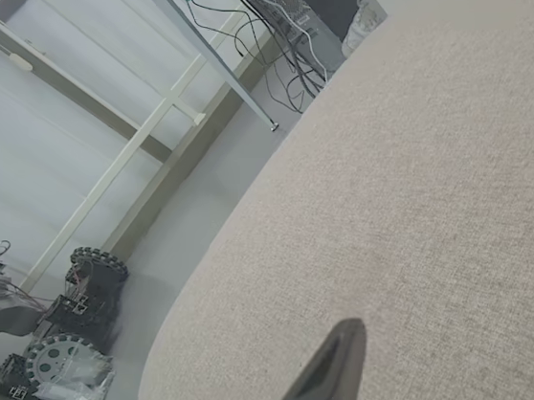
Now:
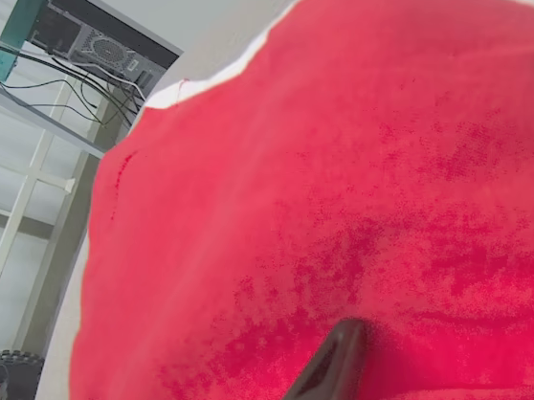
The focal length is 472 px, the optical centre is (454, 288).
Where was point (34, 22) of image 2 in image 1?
out of view
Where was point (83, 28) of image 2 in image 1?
out of view
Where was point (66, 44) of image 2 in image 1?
out of view
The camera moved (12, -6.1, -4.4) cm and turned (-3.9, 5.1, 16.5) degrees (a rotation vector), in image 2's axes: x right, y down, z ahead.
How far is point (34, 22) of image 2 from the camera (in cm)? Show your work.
Match in image 1: out of view, so can't triangulate
Depth by eye ≈ 105.7 cm
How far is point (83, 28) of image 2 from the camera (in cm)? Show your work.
Match in image 1: out of view, so can't triangulate
Depth by eye ≈ 111.9 cm
